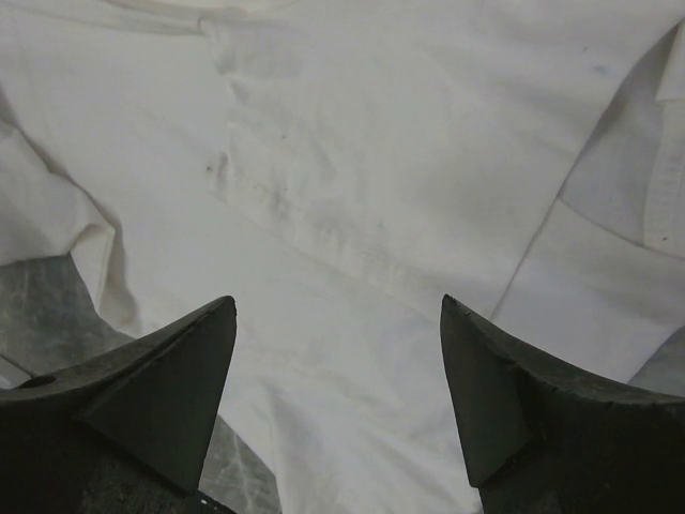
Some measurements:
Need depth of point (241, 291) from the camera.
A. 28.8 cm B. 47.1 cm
A
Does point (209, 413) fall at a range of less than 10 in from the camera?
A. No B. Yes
B
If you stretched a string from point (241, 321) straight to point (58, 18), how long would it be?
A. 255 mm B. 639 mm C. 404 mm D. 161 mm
A
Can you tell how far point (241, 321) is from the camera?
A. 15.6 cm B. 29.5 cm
B
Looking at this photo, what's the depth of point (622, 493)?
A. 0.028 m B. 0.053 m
B
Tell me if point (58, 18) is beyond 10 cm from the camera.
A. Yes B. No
A
